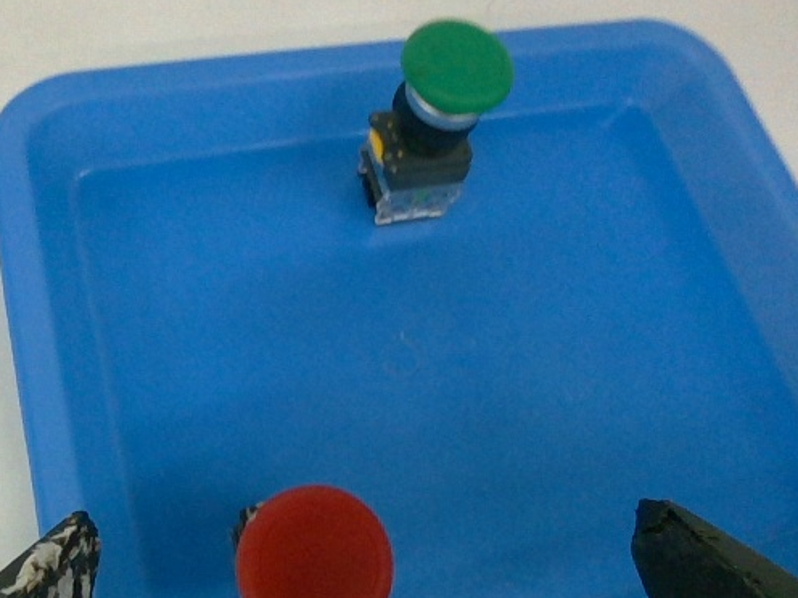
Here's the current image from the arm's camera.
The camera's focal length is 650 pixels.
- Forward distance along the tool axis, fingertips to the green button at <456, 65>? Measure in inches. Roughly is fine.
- About 6 inches, forward only.
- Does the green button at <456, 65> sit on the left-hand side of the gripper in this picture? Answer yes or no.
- No.
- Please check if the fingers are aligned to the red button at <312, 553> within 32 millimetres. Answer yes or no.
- No.
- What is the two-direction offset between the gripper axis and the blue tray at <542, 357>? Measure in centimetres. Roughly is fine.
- To line the gripper up with the blue tray at <542, 357> in its own frame, it should move 9 centimetres to the right and 5 centimetres down.
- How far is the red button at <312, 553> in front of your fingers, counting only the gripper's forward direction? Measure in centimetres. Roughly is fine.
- Something like 4 centimetres.
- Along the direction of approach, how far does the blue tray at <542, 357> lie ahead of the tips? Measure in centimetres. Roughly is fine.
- 16 centimetres along the approach axis.
